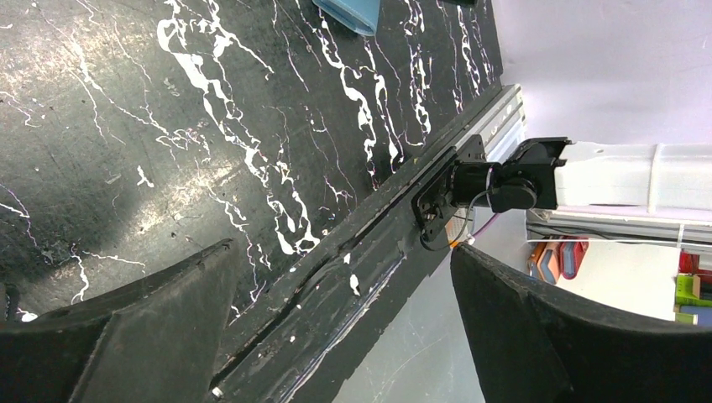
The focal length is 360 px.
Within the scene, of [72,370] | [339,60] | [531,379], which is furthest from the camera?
[339,60]

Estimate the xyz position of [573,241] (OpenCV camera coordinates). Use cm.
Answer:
(45.1, 7.3, 72.6)

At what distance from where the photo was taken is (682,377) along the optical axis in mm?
50

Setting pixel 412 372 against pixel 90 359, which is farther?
pixel 412 372

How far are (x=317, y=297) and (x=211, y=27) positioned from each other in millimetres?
252

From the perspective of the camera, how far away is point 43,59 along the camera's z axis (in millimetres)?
198

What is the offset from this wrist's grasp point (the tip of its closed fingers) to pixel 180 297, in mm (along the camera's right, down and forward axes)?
(-43, 7, -52)

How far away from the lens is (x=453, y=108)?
0.521 m

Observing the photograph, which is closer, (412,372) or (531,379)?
(531,379)

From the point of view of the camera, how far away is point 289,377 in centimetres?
33.8

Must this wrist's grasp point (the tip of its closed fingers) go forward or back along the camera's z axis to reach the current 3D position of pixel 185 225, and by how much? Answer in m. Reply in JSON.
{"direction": "forward", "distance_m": 0.111}

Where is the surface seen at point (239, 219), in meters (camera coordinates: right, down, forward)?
(-0.088, 0.012, 0.291)

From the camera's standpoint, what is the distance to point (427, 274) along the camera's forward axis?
49.6 cm

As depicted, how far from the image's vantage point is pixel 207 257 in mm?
118

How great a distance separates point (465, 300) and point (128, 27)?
0.252 metres

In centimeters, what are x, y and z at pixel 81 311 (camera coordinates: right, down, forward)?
(-5.6, 2.3, 7.6)

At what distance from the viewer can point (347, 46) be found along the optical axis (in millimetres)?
363

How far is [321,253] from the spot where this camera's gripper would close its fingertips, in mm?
214

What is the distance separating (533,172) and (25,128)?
44.4 cm

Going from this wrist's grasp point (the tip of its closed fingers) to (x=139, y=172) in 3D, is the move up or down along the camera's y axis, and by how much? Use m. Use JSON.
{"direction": "up", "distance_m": 0.039}

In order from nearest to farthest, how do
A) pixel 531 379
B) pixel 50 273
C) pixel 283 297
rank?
1. pixel 531 379
2. pixel 50 273
3. pixel 283 297

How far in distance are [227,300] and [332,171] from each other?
23.7 centimetres

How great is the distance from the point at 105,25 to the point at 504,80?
2.150 ft

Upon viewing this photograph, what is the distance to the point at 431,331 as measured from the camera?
0.514m

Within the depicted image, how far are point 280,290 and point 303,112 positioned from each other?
162 millimetres

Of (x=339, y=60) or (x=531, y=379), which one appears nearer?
(x=531, y=379)

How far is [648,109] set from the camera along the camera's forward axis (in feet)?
1.871
